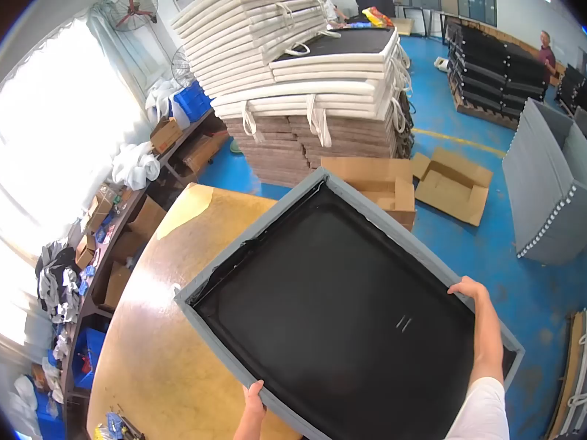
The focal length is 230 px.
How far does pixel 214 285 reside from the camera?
600mm

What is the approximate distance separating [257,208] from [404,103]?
1.407 metres

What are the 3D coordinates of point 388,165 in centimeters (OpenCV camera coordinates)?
(55.0, -32.1, 121.1)

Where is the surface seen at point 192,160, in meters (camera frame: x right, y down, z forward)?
(-1.192, -0.709, 2.447)

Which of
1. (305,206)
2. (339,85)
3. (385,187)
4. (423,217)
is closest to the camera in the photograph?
(305,206)

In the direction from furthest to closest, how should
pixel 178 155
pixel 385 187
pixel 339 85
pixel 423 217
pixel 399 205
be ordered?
pixel 178 155, pixel 423 217, pixel 385 187, pixel 399 205, pixel 339 85

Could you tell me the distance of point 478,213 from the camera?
126.6 centimetres

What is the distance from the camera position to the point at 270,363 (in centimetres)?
52.0

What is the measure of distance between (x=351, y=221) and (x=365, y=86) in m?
0.634

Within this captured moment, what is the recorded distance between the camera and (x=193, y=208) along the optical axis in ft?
3.336

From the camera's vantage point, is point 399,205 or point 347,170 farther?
point 347,170

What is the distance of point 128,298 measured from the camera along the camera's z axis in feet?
2.789

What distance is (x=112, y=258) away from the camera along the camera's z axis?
167.3 centimetres

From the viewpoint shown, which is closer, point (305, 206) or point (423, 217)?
point (305, 206)

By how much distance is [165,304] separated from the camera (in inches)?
30.20

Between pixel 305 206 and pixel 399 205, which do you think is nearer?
pixel 305 206

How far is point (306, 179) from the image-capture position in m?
0.714

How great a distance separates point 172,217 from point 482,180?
2.212 metres

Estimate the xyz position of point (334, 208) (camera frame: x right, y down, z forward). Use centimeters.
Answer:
(12.9, -3.7, 71.7)

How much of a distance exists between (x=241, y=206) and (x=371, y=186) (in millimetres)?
789

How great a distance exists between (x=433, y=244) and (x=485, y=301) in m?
1.131

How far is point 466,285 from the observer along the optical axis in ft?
1.646

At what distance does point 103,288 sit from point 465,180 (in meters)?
3.390
